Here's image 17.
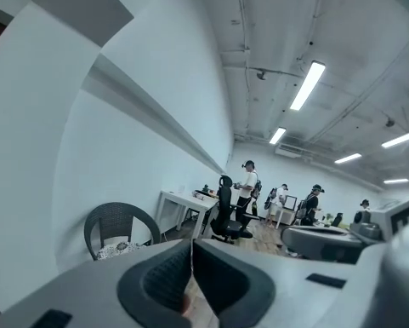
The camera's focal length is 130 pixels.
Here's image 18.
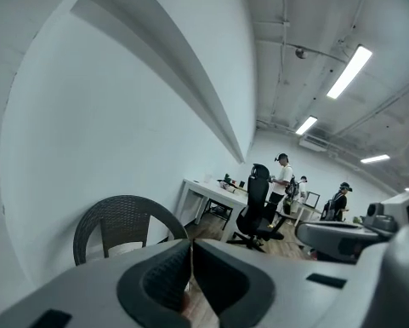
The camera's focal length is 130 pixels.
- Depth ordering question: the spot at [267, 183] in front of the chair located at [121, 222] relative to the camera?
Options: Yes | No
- No
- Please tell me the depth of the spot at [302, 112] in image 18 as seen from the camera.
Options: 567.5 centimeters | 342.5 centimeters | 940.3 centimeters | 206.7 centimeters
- 342.5 centimeters
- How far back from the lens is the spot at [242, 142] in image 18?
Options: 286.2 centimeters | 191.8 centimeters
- 286.2 centimeters
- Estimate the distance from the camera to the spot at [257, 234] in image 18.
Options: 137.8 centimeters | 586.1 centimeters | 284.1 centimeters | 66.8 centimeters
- 137.8 centimeters
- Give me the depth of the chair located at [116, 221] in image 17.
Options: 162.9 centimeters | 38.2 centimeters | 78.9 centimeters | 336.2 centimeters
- 78.9 centimeters
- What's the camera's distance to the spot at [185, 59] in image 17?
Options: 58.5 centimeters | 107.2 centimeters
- 107.2 centimeters
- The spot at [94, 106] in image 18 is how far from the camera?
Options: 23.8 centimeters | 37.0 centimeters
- 37.0 centimeters
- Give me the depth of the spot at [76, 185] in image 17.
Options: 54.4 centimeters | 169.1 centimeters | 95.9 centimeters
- 54.4 centimeters
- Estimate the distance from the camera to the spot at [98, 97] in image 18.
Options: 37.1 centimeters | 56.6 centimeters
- 37.1 centimeters
